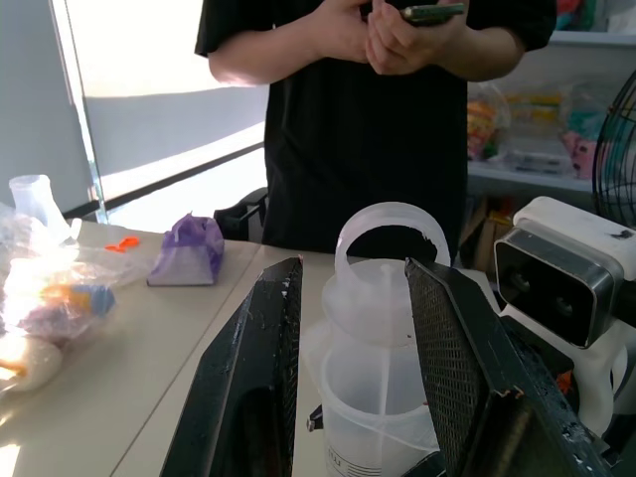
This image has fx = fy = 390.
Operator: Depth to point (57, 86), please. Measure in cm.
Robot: 84 centimeters.
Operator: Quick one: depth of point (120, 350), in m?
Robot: 0.45 meters.
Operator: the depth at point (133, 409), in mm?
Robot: 377 millimeters.
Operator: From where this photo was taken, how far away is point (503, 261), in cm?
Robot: 16 centimeters.
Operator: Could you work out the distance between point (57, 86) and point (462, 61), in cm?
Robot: 83 centimeters.
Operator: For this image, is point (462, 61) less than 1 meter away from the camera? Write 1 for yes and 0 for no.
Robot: 1
